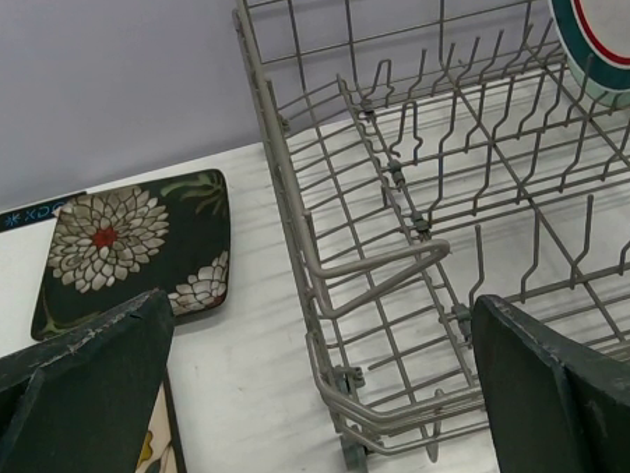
How much more remote from the camera is the spot at pixel (x=143, y=169) than the spot at pixel (x=144, y=50)?
A) 0.10 meters
B) 0.22 meters
Answer: A
Say the depth of the spot at pixel (x=492, y=292).
A) 1.01 meters
B) 0.48 meters
Answer: B
Can you tell if the spot at pixel (x=412, y=136) is more than 0.3 meters away from the camera?
A) No
B) Yes
Answer: B
Distance between the spot at pixel (x=143, y=169) and the spot at pixel (x=497, y=370) please
A) 1.35 meters
B) 0.13 meters
C) 0.29 meters
D) 0.62 meters
Answer: D
Can you tell me which is farther away, the spot at pixel (x=454, y=46) or the spot at pixel (x=497, y=370)?
A) the spot at pixel (x=454, y=46)
B) the spot at pixel (x=497, y=370)
Answer: A
Please verify whether the lens is less than 0.2 meters from the spot at pixel (x=120, y=366).
A) Yes
B) No
Answer: A
